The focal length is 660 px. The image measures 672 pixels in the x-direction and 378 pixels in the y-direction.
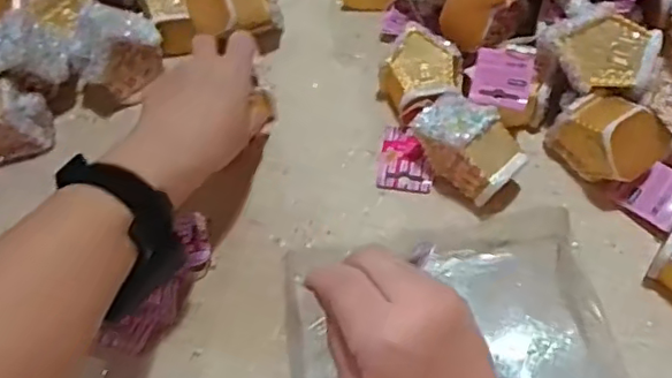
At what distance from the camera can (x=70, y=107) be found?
2.019 ft

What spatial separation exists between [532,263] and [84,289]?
0.311 m

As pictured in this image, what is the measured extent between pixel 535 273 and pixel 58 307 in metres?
0.323

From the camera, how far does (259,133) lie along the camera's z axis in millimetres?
583

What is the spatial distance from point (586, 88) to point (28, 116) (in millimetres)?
448

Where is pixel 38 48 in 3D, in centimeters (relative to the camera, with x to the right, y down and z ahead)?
(-23.6, -11.4, 55.4)

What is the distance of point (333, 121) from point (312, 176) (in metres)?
0.059

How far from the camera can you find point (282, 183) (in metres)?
0.540

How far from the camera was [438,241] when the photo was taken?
0.510m

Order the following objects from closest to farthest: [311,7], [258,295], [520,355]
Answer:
[520,355]
[258,295]
[311,7]

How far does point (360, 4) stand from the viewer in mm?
646

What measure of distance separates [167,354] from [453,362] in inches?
10.52

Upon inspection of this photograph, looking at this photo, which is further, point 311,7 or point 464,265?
point 311,7

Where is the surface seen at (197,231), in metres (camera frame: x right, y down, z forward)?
(-0.106, 0.032, 0.531)

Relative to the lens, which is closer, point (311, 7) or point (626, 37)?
point (626, 37)

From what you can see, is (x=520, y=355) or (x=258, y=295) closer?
(x=520, y=355)

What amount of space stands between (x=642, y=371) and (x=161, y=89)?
0.389 m

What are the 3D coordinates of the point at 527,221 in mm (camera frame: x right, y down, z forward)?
(154, 26, 512)

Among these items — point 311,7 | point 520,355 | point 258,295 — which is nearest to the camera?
point 520,355

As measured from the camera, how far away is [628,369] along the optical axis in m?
0.442

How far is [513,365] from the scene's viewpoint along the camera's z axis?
453 mm

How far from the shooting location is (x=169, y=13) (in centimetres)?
60.3

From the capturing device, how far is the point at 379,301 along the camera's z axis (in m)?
0.301
